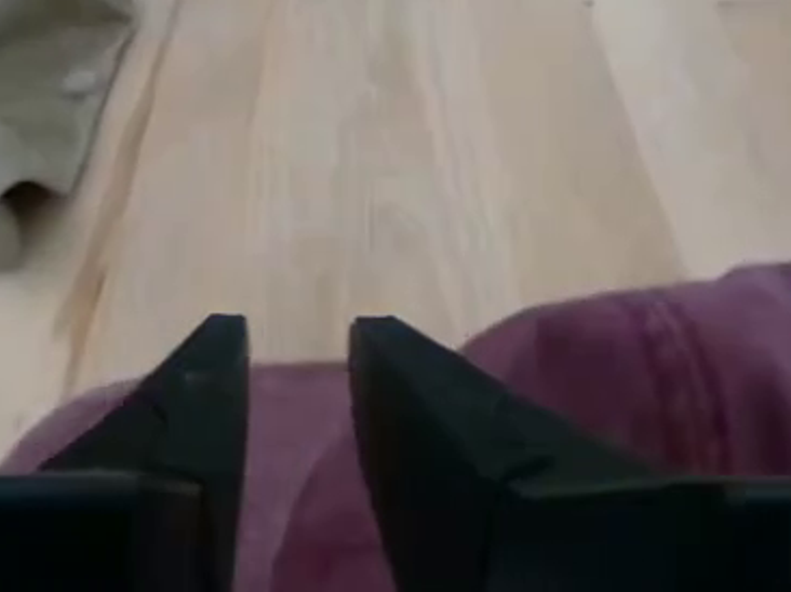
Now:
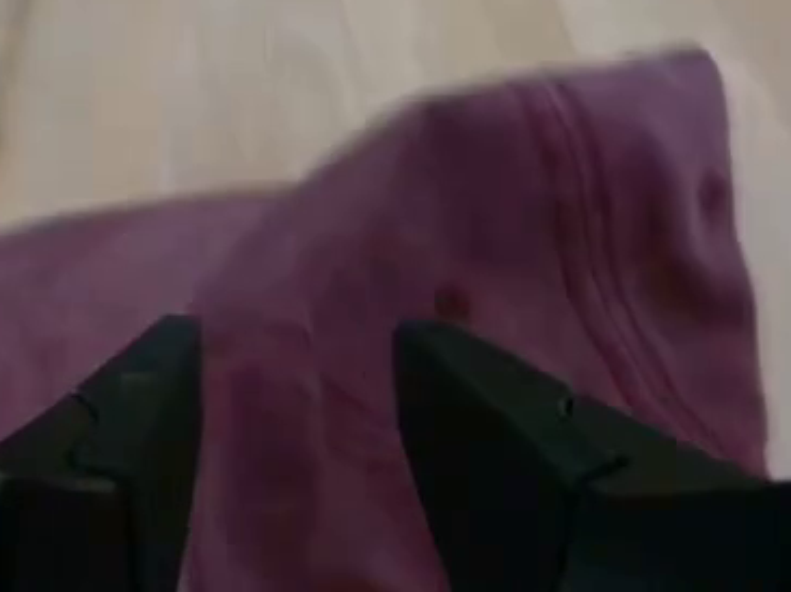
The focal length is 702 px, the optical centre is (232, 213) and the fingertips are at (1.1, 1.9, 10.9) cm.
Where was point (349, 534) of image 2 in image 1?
out of view
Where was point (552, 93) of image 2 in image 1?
[662, 311]
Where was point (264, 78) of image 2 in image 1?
[361, 251]
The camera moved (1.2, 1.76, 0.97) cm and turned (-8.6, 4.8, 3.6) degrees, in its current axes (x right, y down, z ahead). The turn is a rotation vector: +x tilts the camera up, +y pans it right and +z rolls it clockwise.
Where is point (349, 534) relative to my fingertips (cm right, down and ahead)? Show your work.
Match in image 1: out of view, so can't triangulate
Depth by eye ≈ 12.7 cm
Right of the camera = (x − centre x) × depth / focal length = (349 − 232) × 12.7 / 702 = 2.1 cm
Down from the camera = (y − centre y) × depth / focal length = (534 − 213) × 12.7 / 702 = 5.8 cm
From the fingertips = (right, down, depth) − fingertips = (2.1, 5.8, 12.7) − (1.1, 1.9, 10.9) = (1.0, 3.9, 1.8) cm
Between the fingers? no
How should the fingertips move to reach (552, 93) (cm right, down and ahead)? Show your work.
Match in image 1: (662, 311)
Lens distortion: small
Corrected for the turn = (662, 311) rotated by (8.6, -4.8, -3.6) degrees = (584, 179)
Parallax in y = 179 − 93 = 86 px
Pixels from centre = 179 − 213 = -34 px
Depth = (focal length × move down − pixels from centre × move ahead) / parallax = (702 × 1.76 − (-34) × 0.97) / 86 = (1235.52 − (-32.98)) / 86 = 1268.5 / 86 = 14.8 cm
Right of the camera = (x − centre x) × depth / focal length = (552 − 232) × 14.8 / 702 = 6.7 cm
Down from the camera = (y − centre y) × depth / focal length = (93 − 213) × 14.8 / 702 = -2.5 cm
From the fingertips = (right, down, depth) − fingertips = (6.7, -2.5, 14.8) − (1.1, 1.9, 10.9) = (5.6, -4.4, 3.9) cm
Between the fingers? no
